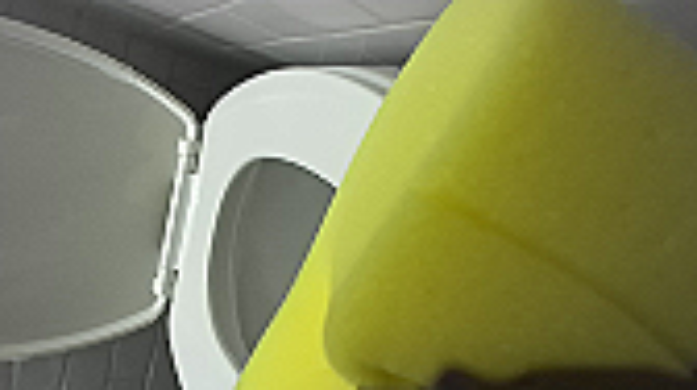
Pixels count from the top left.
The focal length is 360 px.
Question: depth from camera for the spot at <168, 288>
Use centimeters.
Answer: It's 47.4 cm away.

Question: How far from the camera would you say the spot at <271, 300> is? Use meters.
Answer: Close to 0.512 m.

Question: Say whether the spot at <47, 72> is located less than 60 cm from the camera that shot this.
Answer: Yes.

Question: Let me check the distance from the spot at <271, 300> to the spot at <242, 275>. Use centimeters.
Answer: Straight line: 5.6 cm.

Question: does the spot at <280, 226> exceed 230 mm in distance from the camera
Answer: Yes.

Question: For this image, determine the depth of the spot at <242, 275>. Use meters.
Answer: I'd estimate 0.496 m.

